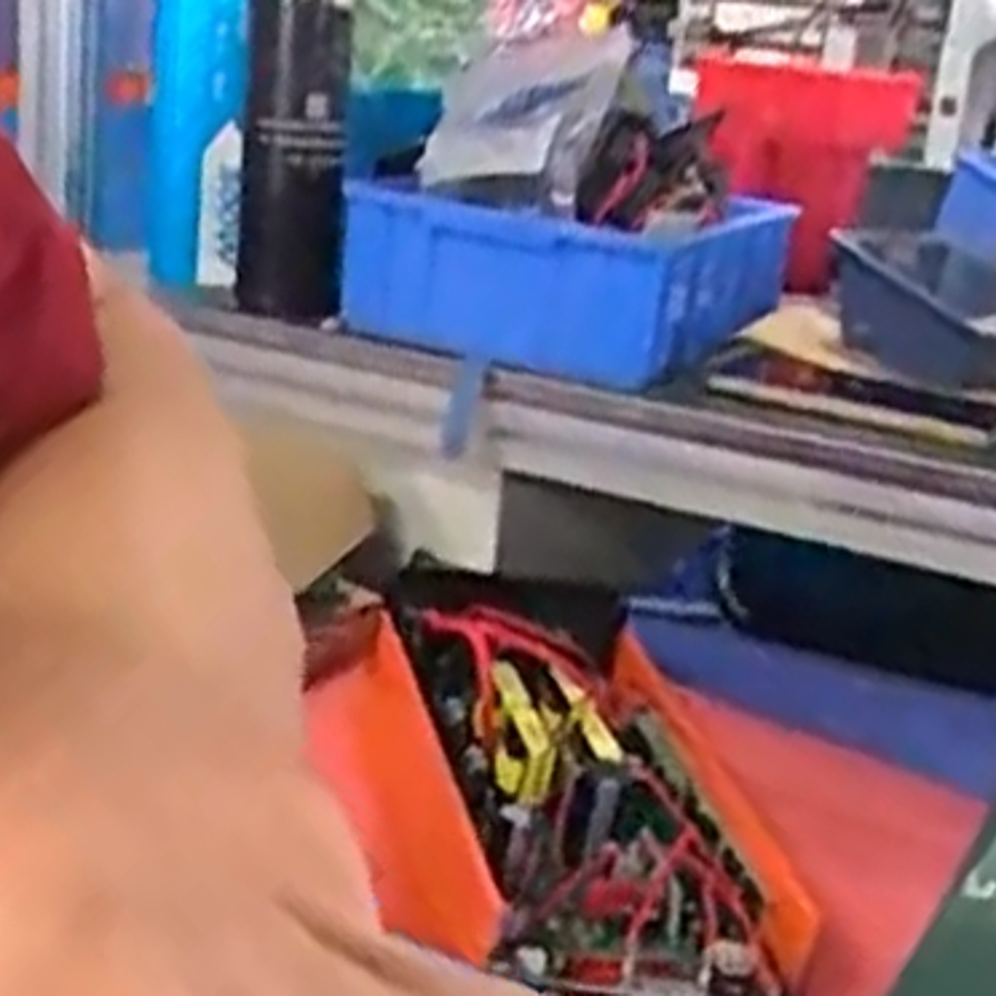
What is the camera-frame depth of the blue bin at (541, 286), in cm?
103.9
